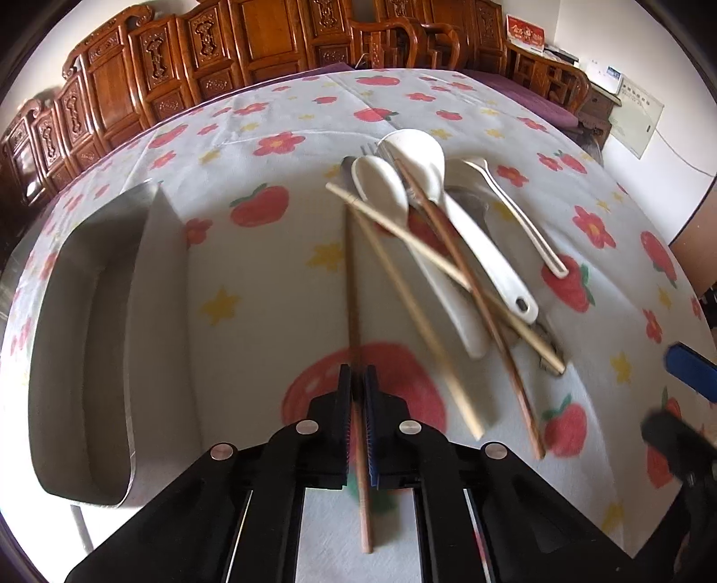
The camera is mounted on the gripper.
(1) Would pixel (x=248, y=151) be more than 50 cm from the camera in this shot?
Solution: No
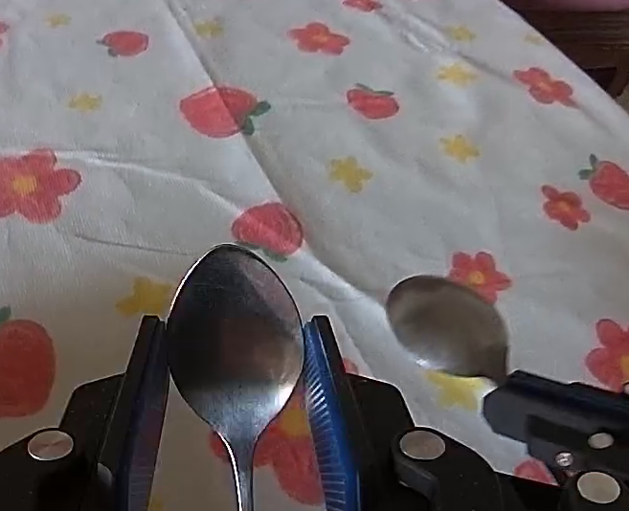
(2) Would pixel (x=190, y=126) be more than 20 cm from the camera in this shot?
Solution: Yes
